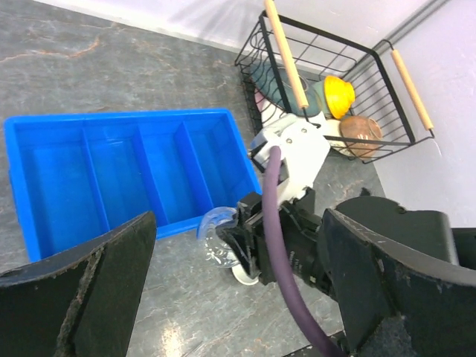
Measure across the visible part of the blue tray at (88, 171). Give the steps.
Physical size ≈ 34.7 cm
Opposite edges: (13, 191), (244, 148)
Apparent size = √((244 − 13)² + (191 − 148)²) = 235 px
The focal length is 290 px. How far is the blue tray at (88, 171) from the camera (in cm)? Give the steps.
Depth = focal length × physical size / apparent size = 290 × 34.7 / 235 = 42.8 cm
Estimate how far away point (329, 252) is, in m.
0.136
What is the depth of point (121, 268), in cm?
10.6
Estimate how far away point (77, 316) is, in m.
0.078
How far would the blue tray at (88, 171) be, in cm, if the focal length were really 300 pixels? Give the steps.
Depth = focal length × physical size / apparent size = 300 × 34.7 / 235 = 44.3 cm
